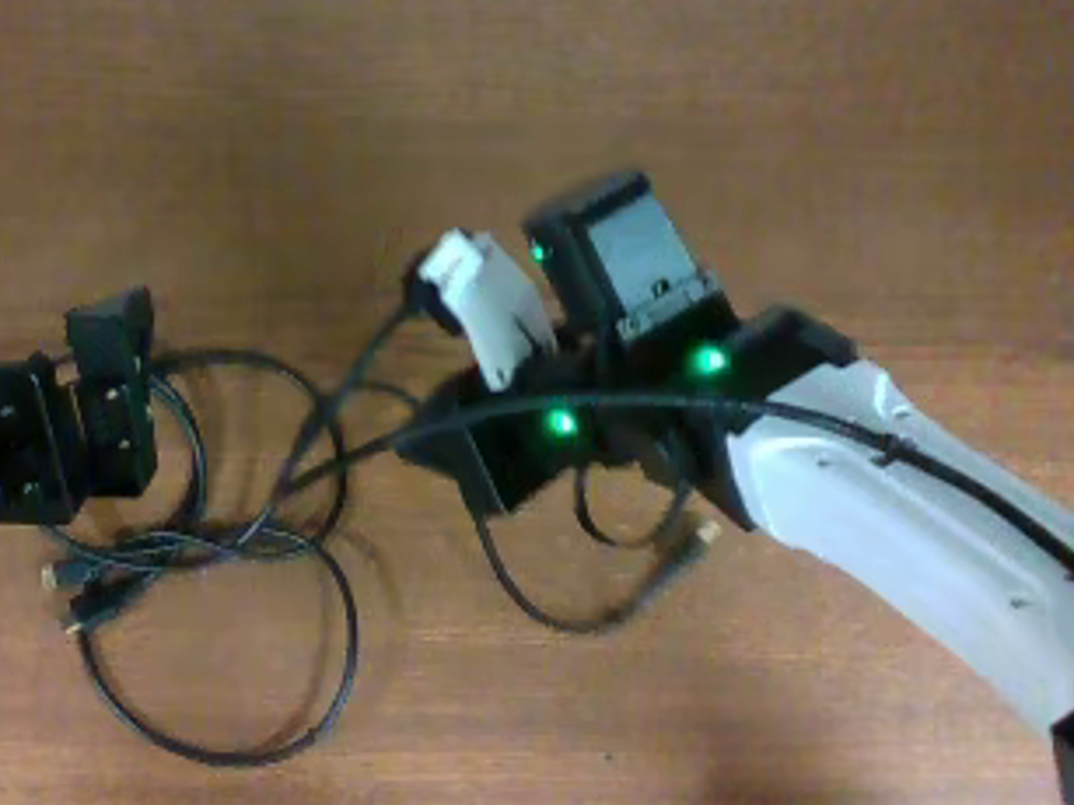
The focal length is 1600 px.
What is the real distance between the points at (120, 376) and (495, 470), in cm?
24.9
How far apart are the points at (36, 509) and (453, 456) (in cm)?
30.9
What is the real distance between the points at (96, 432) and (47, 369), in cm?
3.5
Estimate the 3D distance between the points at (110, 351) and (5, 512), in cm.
6.9
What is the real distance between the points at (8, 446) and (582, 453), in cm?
29.3
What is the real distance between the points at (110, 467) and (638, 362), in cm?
23.0
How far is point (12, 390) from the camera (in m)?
0.525
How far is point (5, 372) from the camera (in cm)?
52.2
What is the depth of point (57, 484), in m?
0.542
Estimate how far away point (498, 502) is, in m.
0.741
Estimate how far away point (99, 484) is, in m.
0.565
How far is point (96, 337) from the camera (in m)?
0.541
